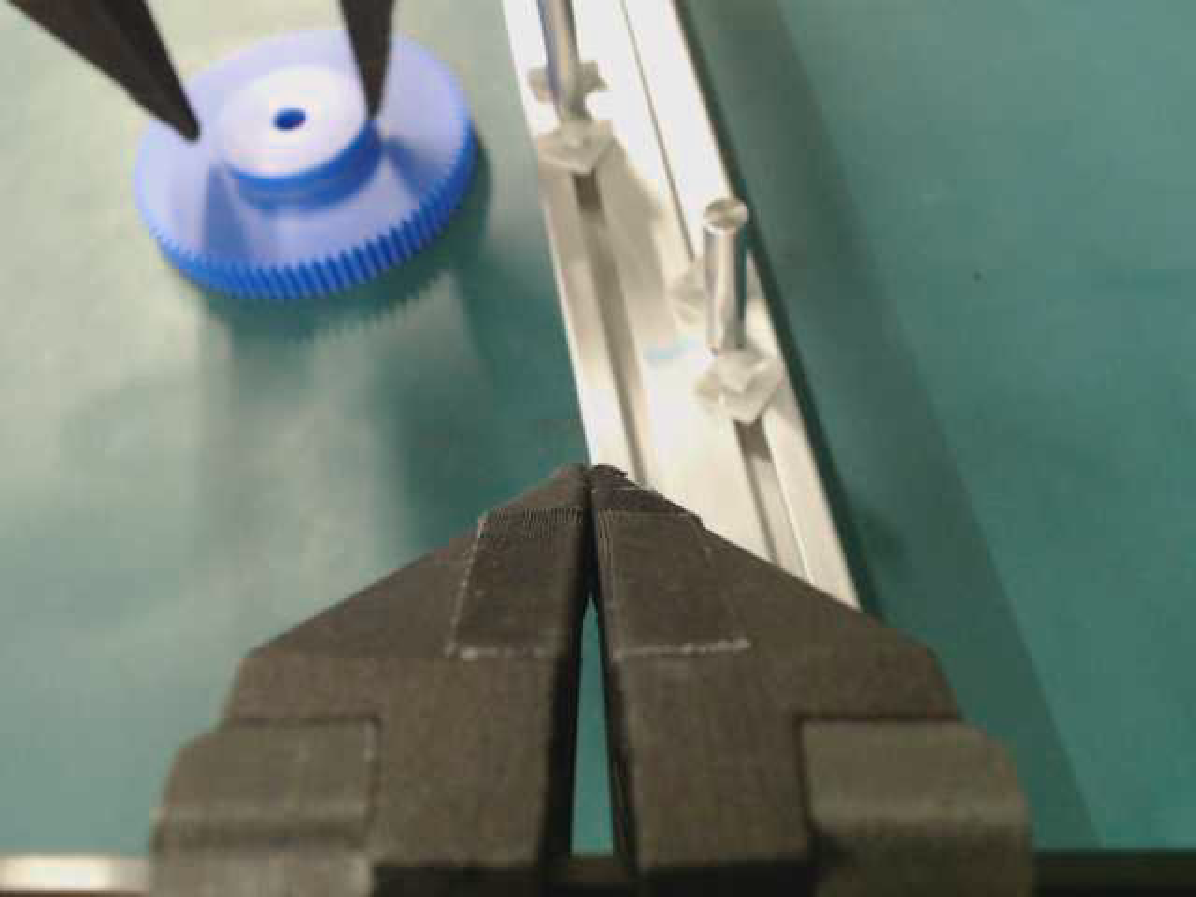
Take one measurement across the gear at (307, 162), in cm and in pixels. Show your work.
True size ≈ 11.5 cm
Edge pixels: (157, 238), (458, 88)
Apparent size = √((458 - 157)² + (238 - 88)²) = 336 px
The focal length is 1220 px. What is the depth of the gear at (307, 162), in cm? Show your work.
Depth = focal length · true size / apparent size = 1220 · 11.5 / 336 = 41.8 cm
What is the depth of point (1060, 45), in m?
0.426
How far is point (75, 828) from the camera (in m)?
0.314
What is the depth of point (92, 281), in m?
0.414
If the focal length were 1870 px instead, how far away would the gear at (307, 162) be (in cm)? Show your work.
Depth = focal length · true size / apparent size = 1870 · 11.5 / 336 = 64.0 cm
